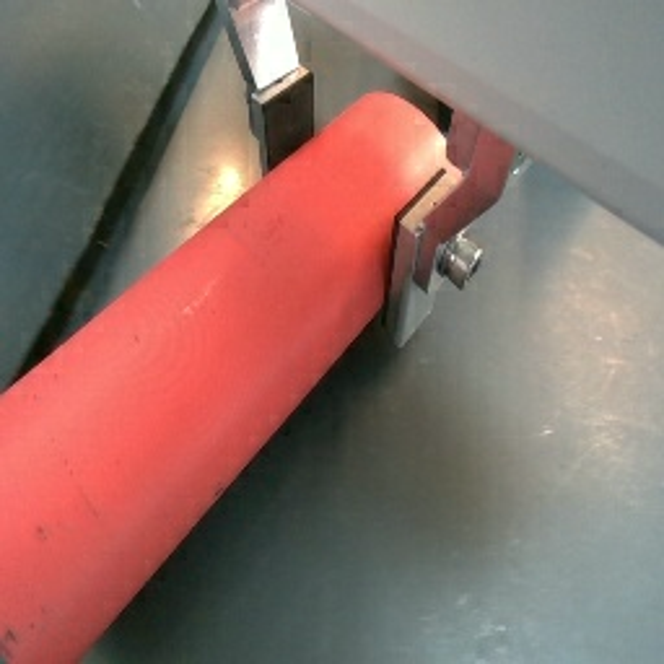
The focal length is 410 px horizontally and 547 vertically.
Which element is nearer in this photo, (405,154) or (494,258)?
(405,154)

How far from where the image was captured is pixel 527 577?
0.384 feet

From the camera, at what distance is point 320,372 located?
14.0 centimetres

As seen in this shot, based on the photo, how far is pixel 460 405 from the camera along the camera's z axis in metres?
0.141

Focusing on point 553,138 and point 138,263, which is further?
point 138,263

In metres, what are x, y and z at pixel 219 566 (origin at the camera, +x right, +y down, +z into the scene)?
(-0.031, 0.051, 0.117)

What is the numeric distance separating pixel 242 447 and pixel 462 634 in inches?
2.90

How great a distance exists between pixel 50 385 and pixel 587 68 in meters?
0.126

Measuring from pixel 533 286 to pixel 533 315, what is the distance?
11 mm

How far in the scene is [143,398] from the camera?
106 mm

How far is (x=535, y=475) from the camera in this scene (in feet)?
0.427

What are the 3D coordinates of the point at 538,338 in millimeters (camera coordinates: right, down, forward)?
(81, 2, 153)

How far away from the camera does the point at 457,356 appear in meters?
0.149

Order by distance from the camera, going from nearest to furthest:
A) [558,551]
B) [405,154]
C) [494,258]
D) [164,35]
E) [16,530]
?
1. [16,530]
2. [558,551]
3. [405,154]
4. [494,258]
5. [164,35]

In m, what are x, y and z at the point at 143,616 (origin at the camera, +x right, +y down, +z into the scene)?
(-0.050, 0.059, 0.111)

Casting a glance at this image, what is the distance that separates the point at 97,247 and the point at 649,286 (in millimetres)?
227

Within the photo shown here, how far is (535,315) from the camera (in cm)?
15.8

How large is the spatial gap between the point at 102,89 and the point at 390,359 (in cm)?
15.3

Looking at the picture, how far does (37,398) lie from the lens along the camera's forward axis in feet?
0.344

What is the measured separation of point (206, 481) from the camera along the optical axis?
0.115 meters

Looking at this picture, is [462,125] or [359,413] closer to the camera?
[462,125]

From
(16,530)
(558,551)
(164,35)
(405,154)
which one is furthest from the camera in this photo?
(164,35)

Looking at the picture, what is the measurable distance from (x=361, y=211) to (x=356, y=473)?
0.214ft
